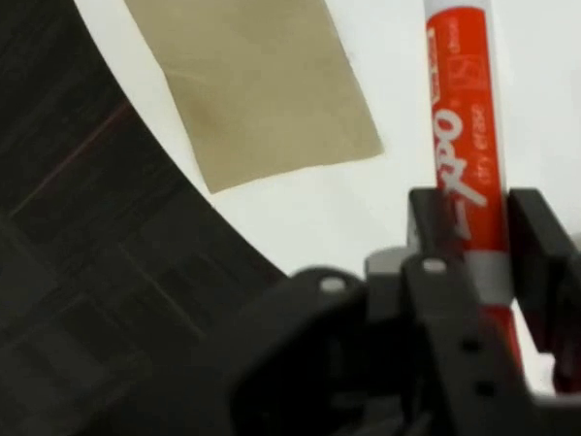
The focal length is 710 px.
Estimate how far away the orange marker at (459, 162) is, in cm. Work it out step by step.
True size ≈ 1.5 cm
Edge pixels: (435, 165), (501, 159)
Apparent size = √((501 - 435)² + (165 - 159)²) = 66 px
Depth = focal length · true size / apparent size = 710 · 1.5 / 66 = 16.1 cm
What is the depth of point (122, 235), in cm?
153.2
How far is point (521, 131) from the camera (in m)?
0.31
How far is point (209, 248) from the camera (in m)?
1.46
